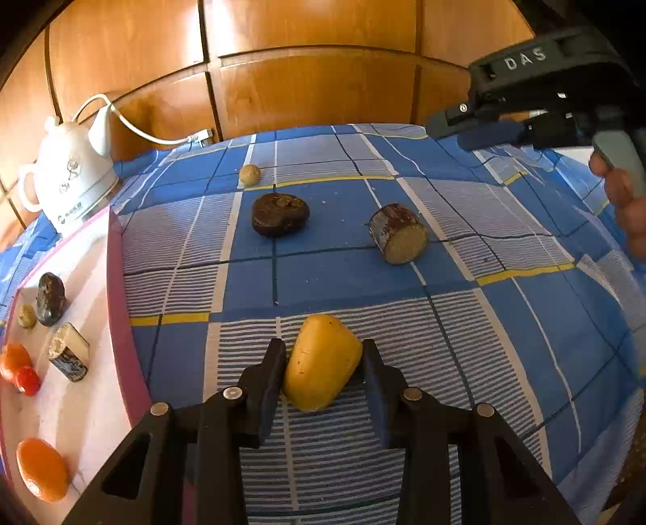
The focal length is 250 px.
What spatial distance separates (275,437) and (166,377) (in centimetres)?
6.9

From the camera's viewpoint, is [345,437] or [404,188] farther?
[404,188]

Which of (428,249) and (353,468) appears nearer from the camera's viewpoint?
(353,468)

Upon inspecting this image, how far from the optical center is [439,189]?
238mm

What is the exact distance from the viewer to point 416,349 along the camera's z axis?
12.3 cm

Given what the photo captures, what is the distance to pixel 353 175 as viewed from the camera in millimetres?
251

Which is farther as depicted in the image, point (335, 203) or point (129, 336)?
point (335, 203)

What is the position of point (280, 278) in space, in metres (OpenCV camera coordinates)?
(-0.027, -0.002, 0.159)

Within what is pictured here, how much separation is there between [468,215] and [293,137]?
0.921 feet

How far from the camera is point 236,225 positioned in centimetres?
19.8

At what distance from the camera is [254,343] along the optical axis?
0.420 ft

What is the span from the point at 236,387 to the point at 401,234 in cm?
12.3

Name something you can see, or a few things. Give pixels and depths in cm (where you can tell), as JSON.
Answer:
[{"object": "small tan round fruit", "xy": [249, 175], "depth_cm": 23.4}, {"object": "dark wrinkled fruit", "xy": [51, 298]}, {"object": "dark brown fruit", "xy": [280, 214], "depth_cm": 17.5}, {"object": "yellow fruit", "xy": [321, 362], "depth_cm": 9.8}, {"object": "small red fruit", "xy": [27, 381]}, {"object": "white kettle", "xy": [71, 182]}]

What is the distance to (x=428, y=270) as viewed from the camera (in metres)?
0.16

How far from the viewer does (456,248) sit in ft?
0.58

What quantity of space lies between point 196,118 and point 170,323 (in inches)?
16.27

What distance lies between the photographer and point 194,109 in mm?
327

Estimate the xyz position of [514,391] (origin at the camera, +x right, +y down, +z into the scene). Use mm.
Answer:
(109, 61, 98)
